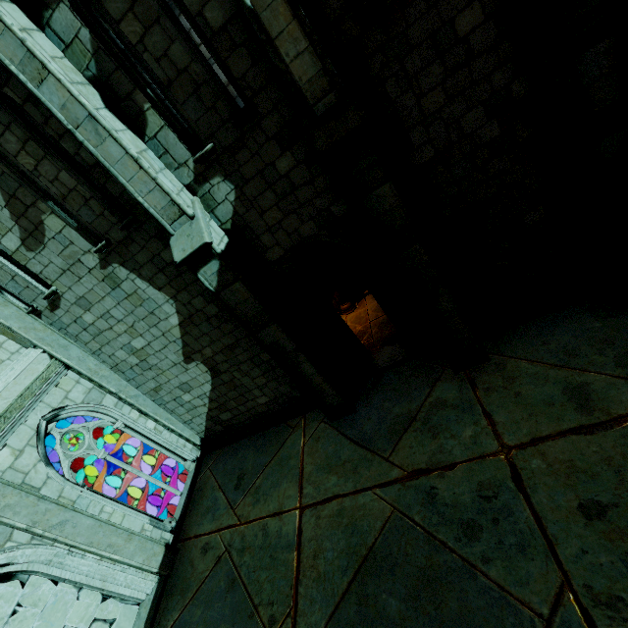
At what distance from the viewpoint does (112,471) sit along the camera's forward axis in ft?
27.0

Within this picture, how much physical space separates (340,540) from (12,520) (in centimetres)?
609

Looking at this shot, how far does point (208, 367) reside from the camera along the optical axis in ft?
27.4

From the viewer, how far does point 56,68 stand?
4465 millimetres

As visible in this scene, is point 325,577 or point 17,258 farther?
point 17,258

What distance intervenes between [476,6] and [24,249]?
9.16 m

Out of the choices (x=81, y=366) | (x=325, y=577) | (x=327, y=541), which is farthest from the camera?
(x=81, y=366)

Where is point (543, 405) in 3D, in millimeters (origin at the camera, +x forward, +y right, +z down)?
(5398, 3939, 1577)

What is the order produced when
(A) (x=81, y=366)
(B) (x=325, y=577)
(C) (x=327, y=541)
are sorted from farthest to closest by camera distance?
(A) (x=81, y=366) > (C) (x=327, y=541) > (B) (x=325, y=577)

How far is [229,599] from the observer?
20.8 feet

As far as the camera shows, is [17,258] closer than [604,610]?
No

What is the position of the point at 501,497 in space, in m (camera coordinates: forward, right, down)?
(4.86, 2.91, 2.85)

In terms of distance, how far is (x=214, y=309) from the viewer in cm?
732

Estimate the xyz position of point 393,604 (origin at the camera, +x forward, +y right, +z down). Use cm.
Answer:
(475, 121, 440)

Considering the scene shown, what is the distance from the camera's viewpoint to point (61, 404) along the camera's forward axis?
7.54 meters

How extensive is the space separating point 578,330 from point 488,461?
3055mm

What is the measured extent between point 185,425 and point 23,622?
4766 mm

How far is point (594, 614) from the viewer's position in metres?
3.62

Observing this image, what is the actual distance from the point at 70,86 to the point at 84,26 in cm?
89

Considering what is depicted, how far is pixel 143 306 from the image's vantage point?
741cm

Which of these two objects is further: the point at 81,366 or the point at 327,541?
the point at 81,366

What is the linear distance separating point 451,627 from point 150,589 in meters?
6.98

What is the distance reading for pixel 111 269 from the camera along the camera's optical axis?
6.91 meters
